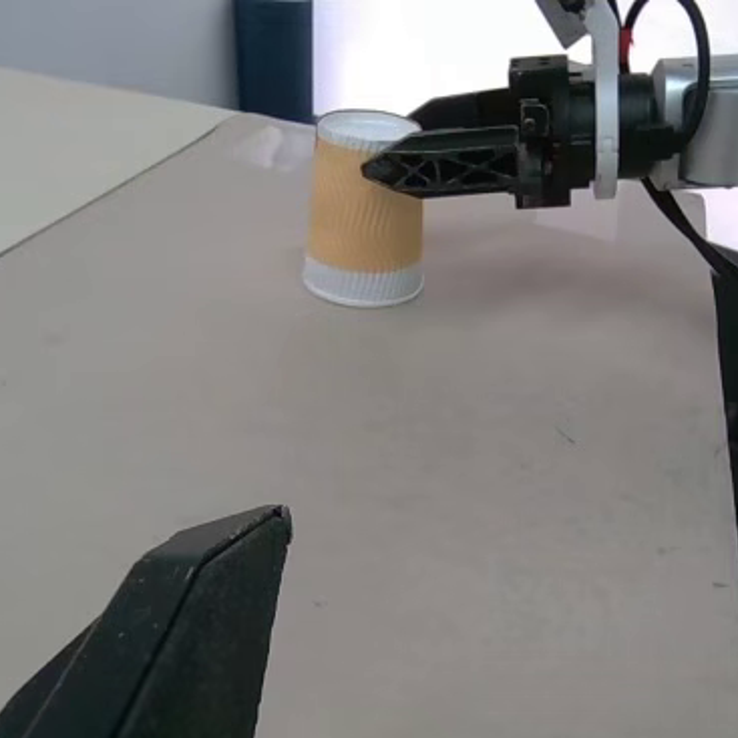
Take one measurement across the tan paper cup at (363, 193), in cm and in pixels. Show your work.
Physical span ~ 9.9 cm
Edge pixels: (363, 111), (363, 306)
Apparent span = 306 - 111 = 195 px
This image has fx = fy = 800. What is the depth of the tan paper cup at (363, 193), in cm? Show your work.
Depth = focal length * physical span / apparent span = 800 * 9.9 / 195 = 40.6 cm
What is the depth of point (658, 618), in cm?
27.9
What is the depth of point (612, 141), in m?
0.372
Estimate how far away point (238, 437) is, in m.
0.325
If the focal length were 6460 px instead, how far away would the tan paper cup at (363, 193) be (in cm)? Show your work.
Depth = focal length * physical span / apparent span = 6460 * 9.9 / 195 = 328.0 cm
